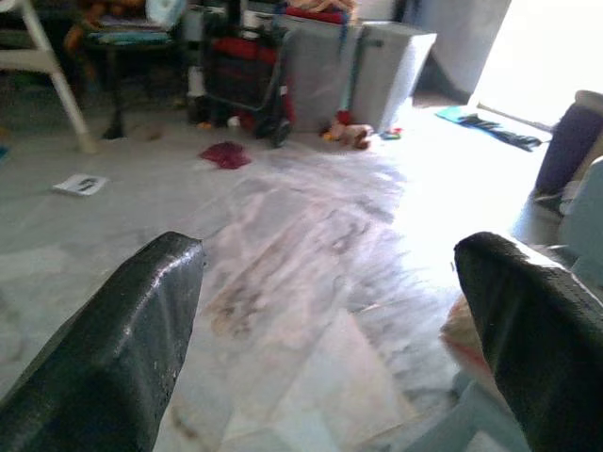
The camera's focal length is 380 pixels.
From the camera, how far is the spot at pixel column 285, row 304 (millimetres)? 1101
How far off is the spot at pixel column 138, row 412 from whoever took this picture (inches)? 2.6
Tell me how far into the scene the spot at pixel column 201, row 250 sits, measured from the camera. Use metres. 0.099
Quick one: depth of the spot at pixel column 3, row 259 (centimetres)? 107.4
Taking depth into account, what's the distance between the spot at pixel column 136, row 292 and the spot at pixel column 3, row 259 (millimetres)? 1300
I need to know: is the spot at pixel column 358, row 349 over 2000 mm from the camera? No
